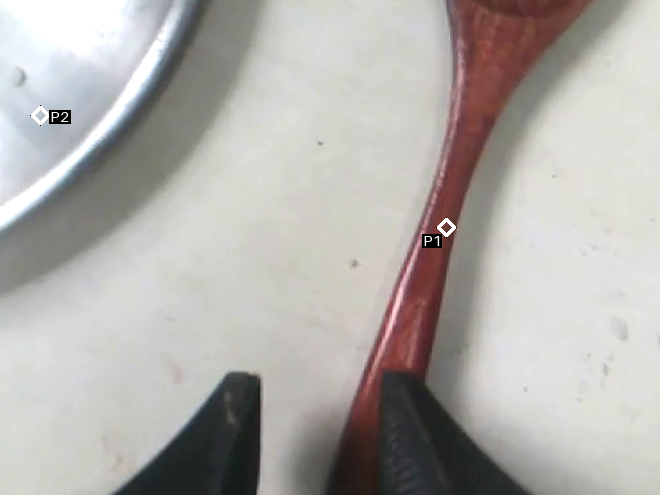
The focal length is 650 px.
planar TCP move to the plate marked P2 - Left 2 in, up 2 in
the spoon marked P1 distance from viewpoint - 5 in
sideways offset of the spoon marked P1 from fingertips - Right 1 in
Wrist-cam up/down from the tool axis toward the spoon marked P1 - Up
